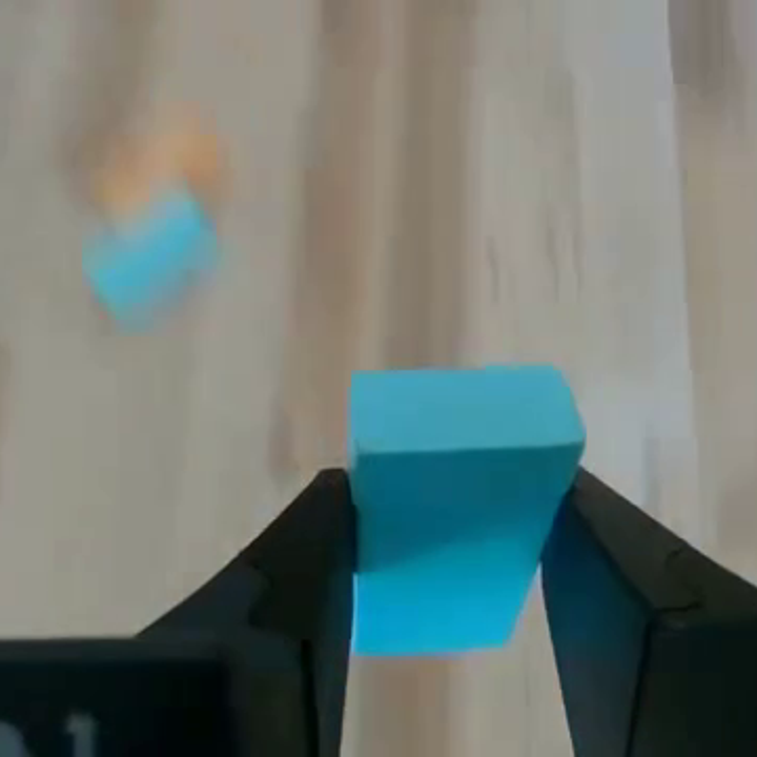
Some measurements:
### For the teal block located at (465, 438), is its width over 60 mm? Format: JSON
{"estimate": false}

